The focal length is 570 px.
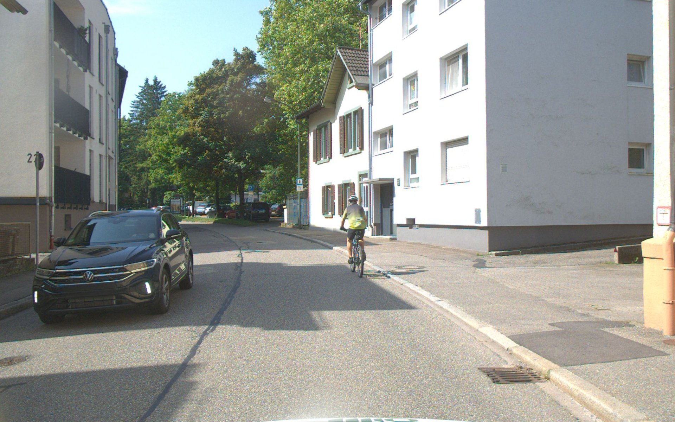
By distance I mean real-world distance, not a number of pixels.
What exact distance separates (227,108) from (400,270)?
38.2 metres

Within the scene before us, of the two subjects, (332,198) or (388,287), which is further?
(332,198)

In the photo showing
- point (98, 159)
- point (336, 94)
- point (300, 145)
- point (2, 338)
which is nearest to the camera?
point (2, 338)

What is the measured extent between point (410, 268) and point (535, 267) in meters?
3.09

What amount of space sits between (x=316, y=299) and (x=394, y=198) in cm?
1417

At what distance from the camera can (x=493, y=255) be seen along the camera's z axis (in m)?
17.0

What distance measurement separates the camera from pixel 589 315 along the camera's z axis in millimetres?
7676

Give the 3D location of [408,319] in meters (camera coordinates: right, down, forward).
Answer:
(0.90, 1.47, 7.81)

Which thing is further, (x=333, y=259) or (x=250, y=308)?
(x=333, y=259)

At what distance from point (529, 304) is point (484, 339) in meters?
2.28

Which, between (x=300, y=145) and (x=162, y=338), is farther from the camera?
(x=300, y=145)

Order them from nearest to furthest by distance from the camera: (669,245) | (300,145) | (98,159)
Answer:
(669,245), (98,159), (300,145)

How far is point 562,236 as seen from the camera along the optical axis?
18146mm

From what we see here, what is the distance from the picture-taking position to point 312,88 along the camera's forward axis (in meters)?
41.4

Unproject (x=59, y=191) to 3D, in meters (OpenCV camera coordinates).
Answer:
(-10.18, -0.54, 20.41)

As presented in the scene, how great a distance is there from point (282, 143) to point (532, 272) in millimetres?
35967

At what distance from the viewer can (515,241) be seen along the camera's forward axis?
1751 cm

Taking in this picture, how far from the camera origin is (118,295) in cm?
841

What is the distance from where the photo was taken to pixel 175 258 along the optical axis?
9.29 meters

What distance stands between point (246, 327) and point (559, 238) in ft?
44.3

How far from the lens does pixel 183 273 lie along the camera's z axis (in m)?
10.1

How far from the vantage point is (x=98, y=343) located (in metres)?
6.82

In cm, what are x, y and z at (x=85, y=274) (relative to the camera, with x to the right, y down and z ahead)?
(-378, 93, 833)
